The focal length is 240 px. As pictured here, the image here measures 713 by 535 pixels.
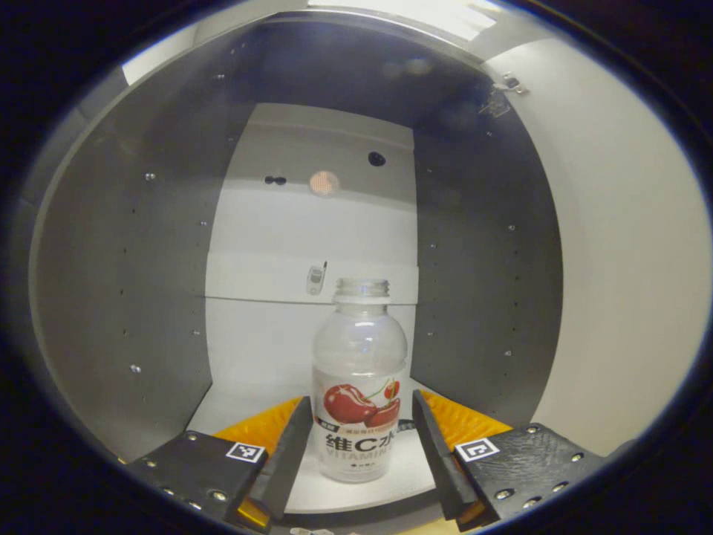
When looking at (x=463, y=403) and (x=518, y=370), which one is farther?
(x=463, y=403)

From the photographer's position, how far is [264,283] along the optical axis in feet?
1.022

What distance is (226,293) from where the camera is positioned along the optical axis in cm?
29.0

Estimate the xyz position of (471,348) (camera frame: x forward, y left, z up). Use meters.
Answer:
(0.261, -0.148, -0.116)

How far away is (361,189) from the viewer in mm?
386

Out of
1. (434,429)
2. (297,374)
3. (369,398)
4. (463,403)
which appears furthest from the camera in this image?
(297,374)

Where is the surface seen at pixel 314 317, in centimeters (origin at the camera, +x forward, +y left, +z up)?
(33.0, 6.0, -8.2)

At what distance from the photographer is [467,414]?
10.3cm

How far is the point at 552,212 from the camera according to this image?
0.536 ft

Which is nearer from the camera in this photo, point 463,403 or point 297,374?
point 463,403

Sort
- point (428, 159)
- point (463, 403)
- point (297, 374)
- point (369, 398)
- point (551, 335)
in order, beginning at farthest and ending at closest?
point (428, 159), point (297, 374), point (463, 403), point (551, 335), point (369, 398)

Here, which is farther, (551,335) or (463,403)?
(463,403)

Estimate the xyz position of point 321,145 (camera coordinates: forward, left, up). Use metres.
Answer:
(0.372, 0.063, 0.250)

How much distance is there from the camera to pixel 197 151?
0.591ft

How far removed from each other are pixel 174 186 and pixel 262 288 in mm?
196

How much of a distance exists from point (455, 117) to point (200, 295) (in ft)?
1.636

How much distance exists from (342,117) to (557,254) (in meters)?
0.463

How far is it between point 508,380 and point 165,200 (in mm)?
389

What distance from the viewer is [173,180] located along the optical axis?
0.150m

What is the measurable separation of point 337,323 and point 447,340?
9.46 inches

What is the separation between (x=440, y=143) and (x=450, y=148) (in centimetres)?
3.9

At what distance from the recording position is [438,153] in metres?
0.356

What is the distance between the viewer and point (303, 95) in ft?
1.105
